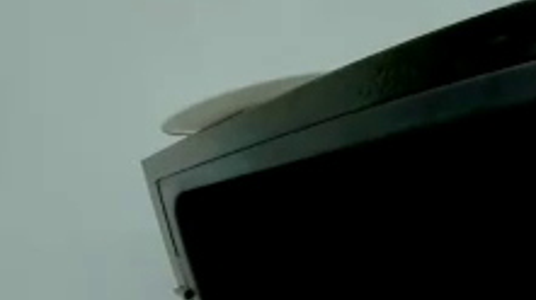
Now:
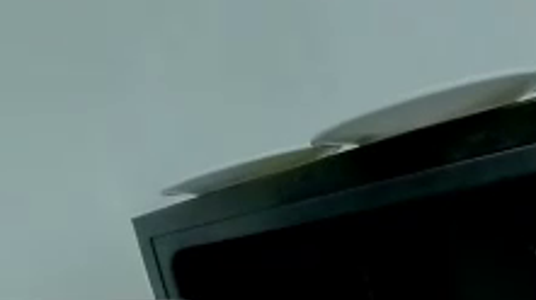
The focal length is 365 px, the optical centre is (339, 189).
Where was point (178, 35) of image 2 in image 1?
out of view
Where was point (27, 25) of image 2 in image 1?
out of view
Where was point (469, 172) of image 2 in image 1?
[494, 89]
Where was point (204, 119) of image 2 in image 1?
[254, 65]
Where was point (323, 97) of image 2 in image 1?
[373, 36]
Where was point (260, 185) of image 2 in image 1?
[258, 115]
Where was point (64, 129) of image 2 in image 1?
[119, 81]
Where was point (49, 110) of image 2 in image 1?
[104, 63]
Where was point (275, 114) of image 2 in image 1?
[323, 56]
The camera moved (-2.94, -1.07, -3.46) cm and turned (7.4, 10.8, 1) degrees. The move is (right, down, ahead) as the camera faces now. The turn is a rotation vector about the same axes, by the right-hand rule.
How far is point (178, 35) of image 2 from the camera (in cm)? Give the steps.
Same point in image 1: out of view, so can't triangulate
Depth by eye ≈ 68.6 cm
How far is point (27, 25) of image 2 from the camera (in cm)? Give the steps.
Same point in image 1: out of view, so can't triangulate
Depth by eye ≈ 64.5 cm
